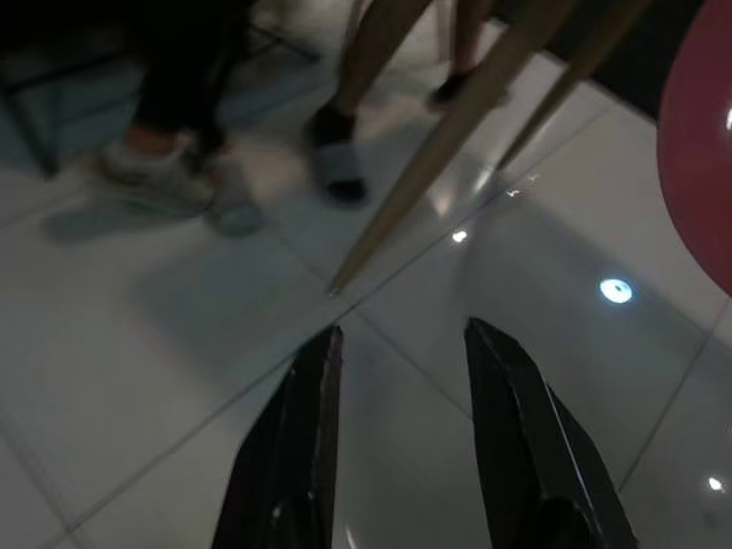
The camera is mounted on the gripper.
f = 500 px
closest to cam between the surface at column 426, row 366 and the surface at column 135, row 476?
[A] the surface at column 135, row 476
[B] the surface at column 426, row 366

A

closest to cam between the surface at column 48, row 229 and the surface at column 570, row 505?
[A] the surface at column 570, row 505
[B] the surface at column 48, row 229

A

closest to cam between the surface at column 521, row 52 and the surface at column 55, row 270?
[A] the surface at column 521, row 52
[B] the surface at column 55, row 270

A

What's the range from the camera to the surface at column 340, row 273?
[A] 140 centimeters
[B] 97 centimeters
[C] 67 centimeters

B

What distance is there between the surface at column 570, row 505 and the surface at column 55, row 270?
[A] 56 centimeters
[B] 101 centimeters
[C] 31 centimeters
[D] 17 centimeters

B

